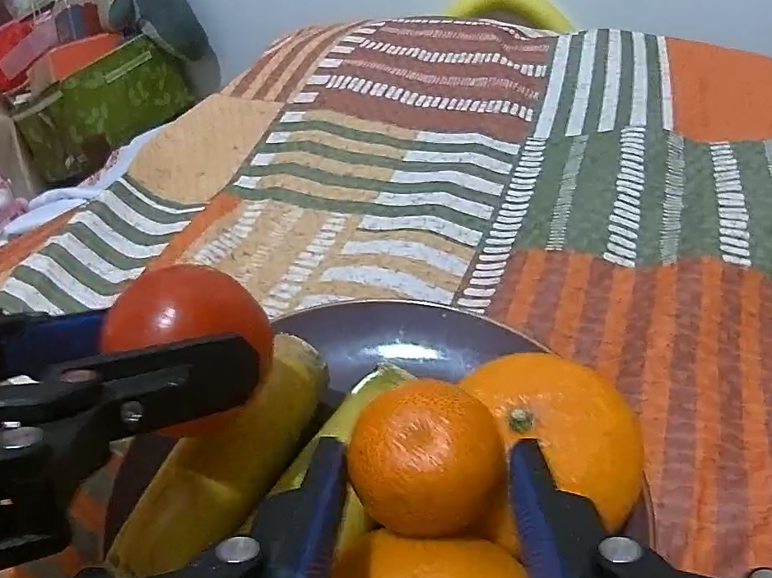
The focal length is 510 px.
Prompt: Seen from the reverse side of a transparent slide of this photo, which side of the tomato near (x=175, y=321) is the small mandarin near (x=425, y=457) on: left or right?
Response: left

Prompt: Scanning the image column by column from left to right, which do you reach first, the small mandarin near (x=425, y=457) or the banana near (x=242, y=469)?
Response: the banana

